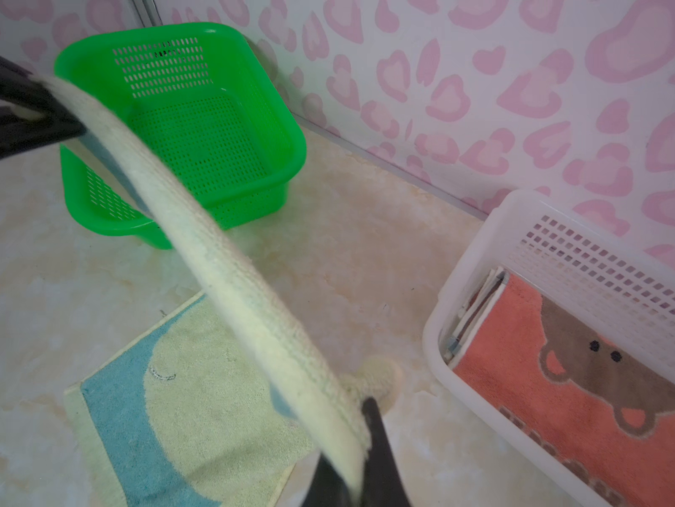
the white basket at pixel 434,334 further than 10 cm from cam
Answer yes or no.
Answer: Yes
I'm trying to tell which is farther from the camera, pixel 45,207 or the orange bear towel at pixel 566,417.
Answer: Pixel 45,207
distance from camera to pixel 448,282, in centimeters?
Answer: Approximately 27.8 cm
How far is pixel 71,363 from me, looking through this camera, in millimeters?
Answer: Approximately 327 mm
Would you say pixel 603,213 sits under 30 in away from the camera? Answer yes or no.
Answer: Yes
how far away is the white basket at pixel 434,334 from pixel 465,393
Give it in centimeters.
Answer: Approximately 5.0 cm
